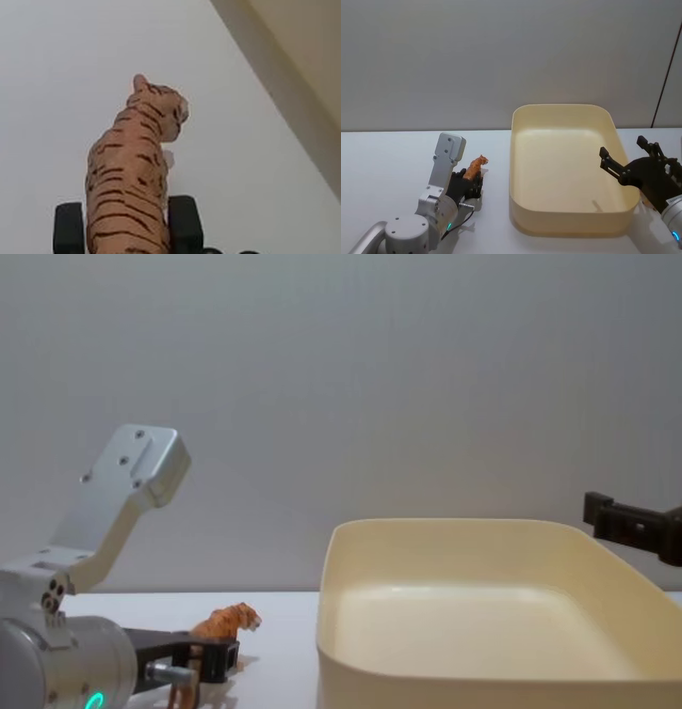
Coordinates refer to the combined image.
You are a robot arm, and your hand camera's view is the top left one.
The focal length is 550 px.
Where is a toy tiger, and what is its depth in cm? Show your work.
Position in the image: (135, 157)
Edge pixels: (87, 203), (166, 206)
Size in pixels = √((166 − 87)² + (206 − 203)²) = 79 px
True size ≈ 2.3 cm
Depth = focal length × true size ÷ size in pixels = 550 × 2.3 ÷ 79 = 16.0 cm
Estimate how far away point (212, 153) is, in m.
0.219
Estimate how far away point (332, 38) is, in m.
0.195
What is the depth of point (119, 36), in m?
0.260
